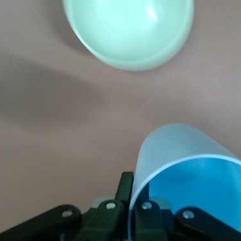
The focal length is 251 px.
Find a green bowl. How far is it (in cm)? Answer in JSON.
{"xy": [128, 5], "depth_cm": 30.5}
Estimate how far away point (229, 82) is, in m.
0.376
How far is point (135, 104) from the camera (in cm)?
34.6
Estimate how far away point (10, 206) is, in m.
0.330
